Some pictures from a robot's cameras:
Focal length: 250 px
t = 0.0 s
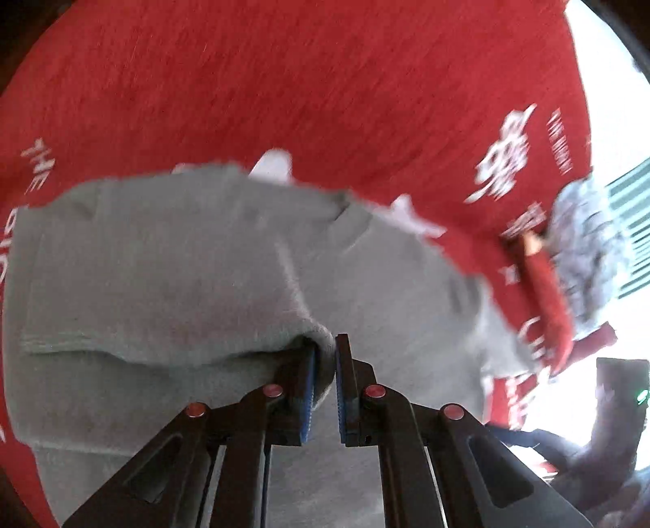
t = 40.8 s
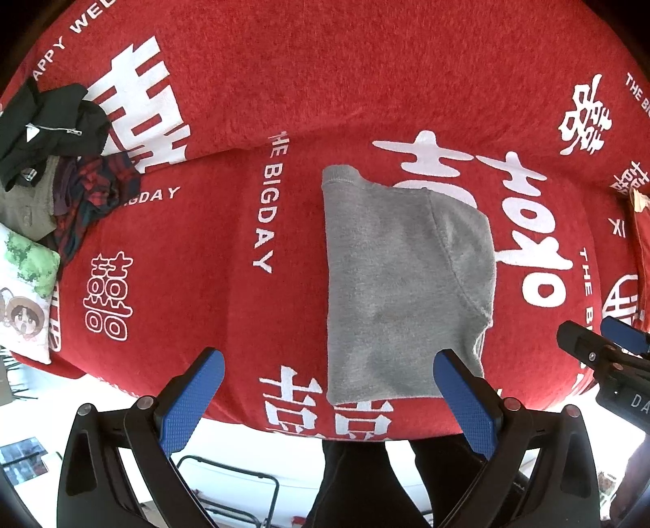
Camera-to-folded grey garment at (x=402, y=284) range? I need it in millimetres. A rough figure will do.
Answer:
279
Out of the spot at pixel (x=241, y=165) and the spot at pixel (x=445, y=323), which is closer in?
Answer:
spot at pixel (x=445, y=323)
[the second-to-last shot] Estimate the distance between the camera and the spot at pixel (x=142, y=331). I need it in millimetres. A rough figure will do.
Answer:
119
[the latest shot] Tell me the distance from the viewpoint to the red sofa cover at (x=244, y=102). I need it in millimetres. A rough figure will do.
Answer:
311
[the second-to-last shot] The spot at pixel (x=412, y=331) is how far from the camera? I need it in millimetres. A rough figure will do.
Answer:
240
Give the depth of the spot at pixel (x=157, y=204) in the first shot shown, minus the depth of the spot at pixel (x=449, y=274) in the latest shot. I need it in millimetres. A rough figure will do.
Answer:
-113
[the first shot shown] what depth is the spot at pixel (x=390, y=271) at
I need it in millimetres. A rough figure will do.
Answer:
264
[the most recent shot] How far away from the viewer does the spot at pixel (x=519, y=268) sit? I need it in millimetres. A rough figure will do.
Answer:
306
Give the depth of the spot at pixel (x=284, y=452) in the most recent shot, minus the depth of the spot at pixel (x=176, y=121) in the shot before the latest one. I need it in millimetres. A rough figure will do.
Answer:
545
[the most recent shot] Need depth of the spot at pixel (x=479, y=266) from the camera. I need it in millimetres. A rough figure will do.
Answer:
271
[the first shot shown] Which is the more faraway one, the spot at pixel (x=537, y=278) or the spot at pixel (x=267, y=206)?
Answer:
spot at pixel (x=537, y=278)
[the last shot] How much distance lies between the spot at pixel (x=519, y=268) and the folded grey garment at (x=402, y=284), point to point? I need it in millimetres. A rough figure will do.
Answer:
221
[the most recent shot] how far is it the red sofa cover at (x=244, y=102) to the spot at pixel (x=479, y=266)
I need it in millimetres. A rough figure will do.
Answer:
420
